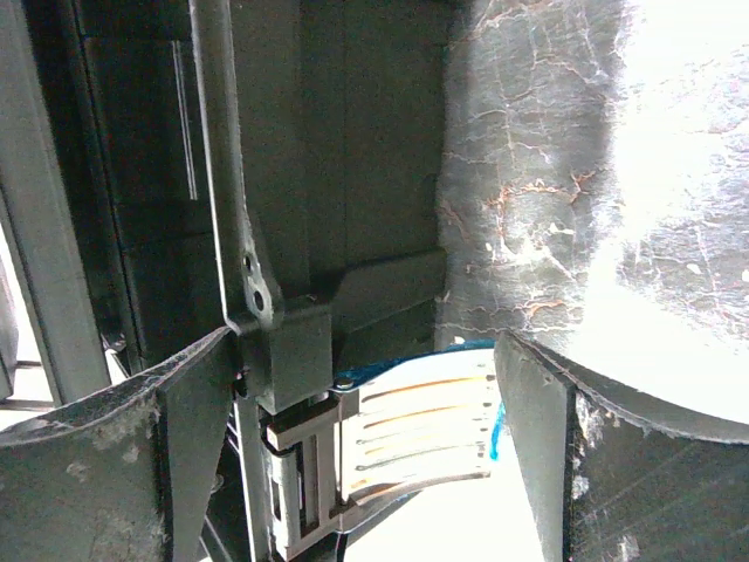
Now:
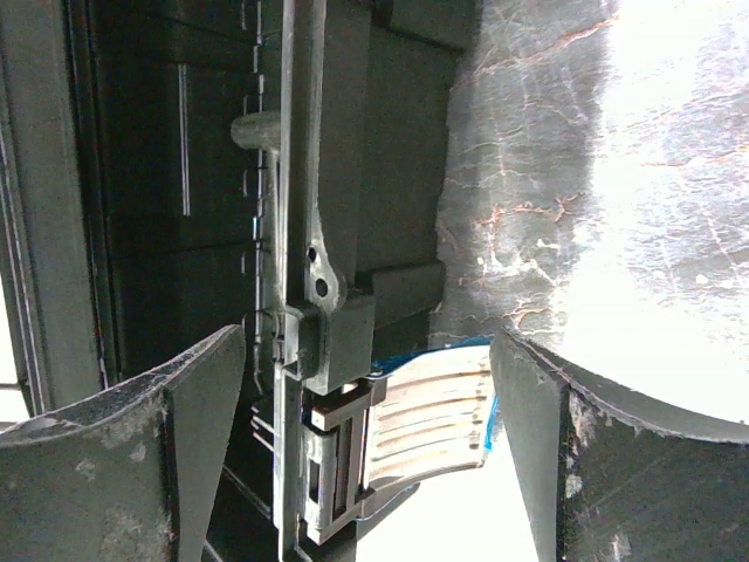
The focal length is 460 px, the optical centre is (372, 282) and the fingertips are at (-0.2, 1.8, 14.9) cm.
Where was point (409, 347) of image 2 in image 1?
[404, 345]
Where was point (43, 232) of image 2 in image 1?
[31, 229]
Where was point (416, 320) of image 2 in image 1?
[414, 313]
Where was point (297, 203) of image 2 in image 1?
[229, 203]
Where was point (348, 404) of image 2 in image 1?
[307, 421]
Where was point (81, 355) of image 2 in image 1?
[85, 351]
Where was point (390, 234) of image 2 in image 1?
[372, 223]
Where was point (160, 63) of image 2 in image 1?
[155, 42]
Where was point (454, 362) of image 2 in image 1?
[451, 367]
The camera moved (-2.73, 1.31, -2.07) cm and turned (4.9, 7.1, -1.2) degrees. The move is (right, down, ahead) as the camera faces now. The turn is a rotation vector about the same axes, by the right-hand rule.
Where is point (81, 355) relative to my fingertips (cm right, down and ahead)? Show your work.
Match in image 1: (85, 351)
Lens distortion: small
Corrected for the turn = (85, 351) rotated by (-4.9, -7.1, 1.2) degrees = (-9, 393)
Shift in x = -9 - 81 = -90 px
Pixels from centre = -9 - 372 = -381 px
Depth = (focal length * move right - pixels from centre * move ahead) / shift = (460 * (-2.73) - (-381) * (-2.07)) / (-90) = (-1255.8 - 788.67) / (-90) = -2044.47 / (-90) = 22.7 cm
Right of the camera ~ -14.5 cm
Down from the camera ~ 3.6 cm
From the fingertips = (right, down, depth) - fingertips = (-14.5, 3.6, 22.7) - (-0.2, 1.8, 14.9) = (-14.3, 1.8, 7.8) cm
Is that point where the fingertips would close? no
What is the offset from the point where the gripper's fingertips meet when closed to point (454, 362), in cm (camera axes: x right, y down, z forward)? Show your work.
Match in image 1: (451, 367)
Lens distortion: small
Corrected for the turn = (451, 367) rotated by (-4.9, -7.1, 1.2) degrees = (392, 408)
Shift in x = 392 - 454 = -62 px
Pixels from centre = 392 - 372 = 20 px
Depth = (focal length * move right - pixels from centre * move ahead) / shift = (460 * (-2.73) - 20 * (-2.07)) / (-62) = (-1255.8 - (-41.4)) / (-62) = -1214.4 / (-62) = 19.6 cm
Right of the camera = (x - centre x) * depth / focal length = (454 - 372) * 19.6 / 460 = 3.5 cm
Down from the camera = (y - centre y) * depth / focal length = (362 - 282) * 19.6 / 460 = 3.4 cm
From the fingertips = (right, down, depth) - fingertips = (3.5, 3.4, 19.6) - (-0.2, 1.8, 14.9) = (3.7, 1.6, 4.7) cm
Is that point where the fingertips would close? no
